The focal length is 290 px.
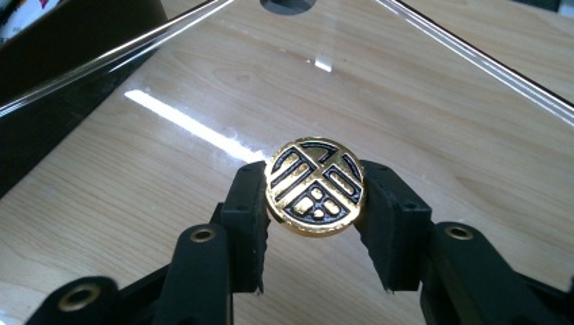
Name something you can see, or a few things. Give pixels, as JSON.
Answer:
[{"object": "clear glass-like tray", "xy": [432, 115]}]

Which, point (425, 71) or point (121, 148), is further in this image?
point (425, 71)

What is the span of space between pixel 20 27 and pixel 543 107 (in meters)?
0.345

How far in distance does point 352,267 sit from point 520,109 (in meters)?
0.166

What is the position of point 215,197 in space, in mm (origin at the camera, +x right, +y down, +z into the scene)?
(-41, 20, 174)

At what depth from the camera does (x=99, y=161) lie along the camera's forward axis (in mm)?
183

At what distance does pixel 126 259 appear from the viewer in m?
0.158

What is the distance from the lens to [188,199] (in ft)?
0.567

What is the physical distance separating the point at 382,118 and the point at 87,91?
0.197 m

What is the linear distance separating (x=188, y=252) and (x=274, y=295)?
0.102m

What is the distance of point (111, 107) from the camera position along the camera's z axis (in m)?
0.202

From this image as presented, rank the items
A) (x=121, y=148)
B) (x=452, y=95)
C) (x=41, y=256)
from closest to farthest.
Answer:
(x=41, y=256), (x=121, y=148), (x=452, y=95)

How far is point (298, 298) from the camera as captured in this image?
0.150m

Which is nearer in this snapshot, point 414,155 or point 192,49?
point 414,155

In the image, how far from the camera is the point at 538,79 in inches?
8.53

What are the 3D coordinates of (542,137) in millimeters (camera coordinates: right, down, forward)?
(171, -17, 194)

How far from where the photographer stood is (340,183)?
0.091m

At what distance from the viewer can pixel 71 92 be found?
182 millimetres
